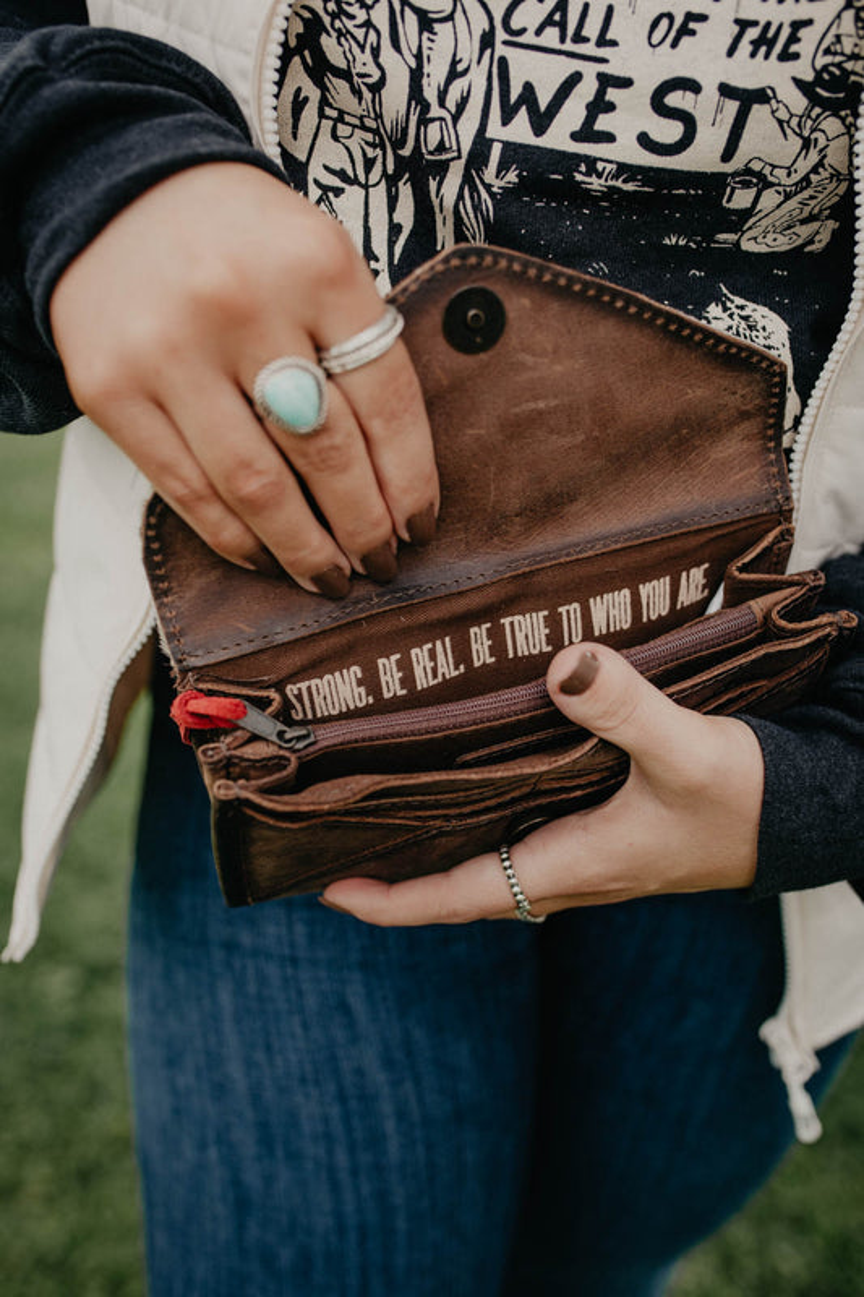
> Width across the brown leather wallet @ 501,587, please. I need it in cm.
21.9 centimeters
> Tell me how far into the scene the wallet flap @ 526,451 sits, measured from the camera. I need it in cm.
37.5 centimeters
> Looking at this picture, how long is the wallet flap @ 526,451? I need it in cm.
19.3 centimeters
